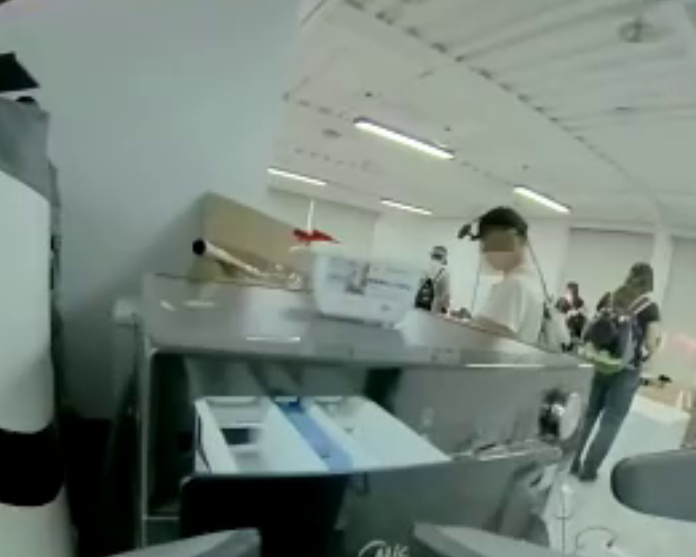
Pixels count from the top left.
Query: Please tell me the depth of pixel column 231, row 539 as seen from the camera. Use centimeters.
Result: About 9.3 centimeters
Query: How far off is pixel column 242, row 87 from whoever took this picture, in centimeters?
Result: About 167.0 centimeters
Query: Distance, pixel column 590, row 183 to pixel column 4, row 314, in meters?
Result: About 5.551 meters
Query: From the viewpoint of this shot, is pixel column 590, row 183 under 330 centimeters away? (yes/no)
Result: No
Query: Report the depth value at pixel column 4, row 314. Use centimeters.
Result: About 34.1 centimeters
